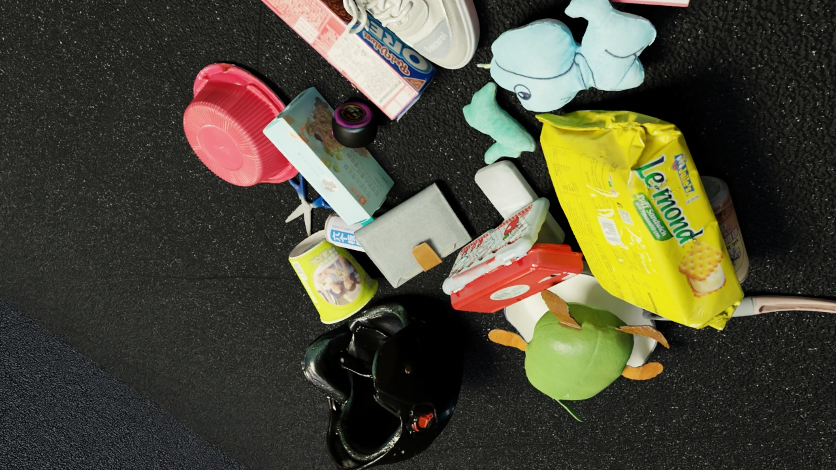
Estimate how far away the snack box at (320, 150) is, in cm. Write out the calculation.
Opposite edges: (286, 106), (376, 211)
True size ≈ 18.1 cm
Size in pixels = √((376 - 286)² + (211 - 106)²) = 138 px
Focal length ≈ 600 px
Distance from the camera = focal length × true size / size in pixels = 600 × 18.1 / 138 = 78.7 cm
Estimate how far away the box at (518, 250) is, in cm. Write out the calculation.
Opposite edges: (454, 309), (561, 242)
True size ≈ 15.6 cm
Size in pixels = √((561 - 454)² + (309 - 242)²) = 126 px
Distance from the camera = focal length × true size / size in pixels = 600 × 15.6 / 126 = 74.3 cm
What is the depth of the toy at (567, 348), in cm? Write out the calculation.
Opposite edges: (489, 333), (668, 346)
True size ≈ 22.8 cm
Size in pixels = √((668 - 489)² + (346 - 333)²) = 179 px
Distance from the camera = focal length × true size / size in pixels = 600 × 22.8 / 179 = 76.4 cm
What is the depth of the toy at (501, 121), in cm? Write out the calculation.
Opposite edges: (474, 93), (518, 157)
True size ≈ 8.6 cm
Size in pixels = √((518 - 474)² + (157 - 93)²) = 78 px
Distance from the camera = focal length × true size / size in pixels = 600 × 8.6 / 78 = 66.2 cm
